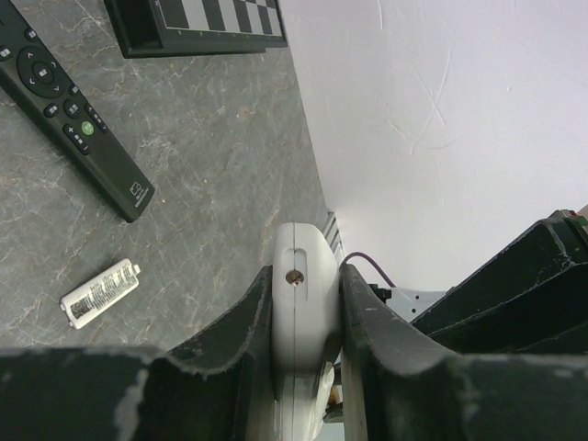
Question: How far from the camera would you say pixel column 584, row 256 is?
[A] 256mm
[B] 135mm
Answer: [B]

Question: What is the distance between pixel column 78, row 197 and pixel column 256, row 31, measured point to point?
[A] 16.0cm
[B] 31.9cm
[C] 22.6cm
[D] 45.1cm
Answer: [B]

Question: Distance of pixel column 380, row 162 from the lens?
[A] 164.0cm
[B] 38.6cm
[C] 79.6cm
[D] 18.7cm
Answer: [C]

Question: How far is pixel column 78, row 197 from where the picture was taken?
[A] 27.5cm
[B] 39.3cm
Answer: [A]

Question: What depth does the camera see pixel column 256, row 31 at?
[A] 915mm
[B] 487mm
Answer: [B]

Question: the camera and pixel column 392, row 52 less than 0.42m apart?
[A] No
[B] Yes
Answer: [A]

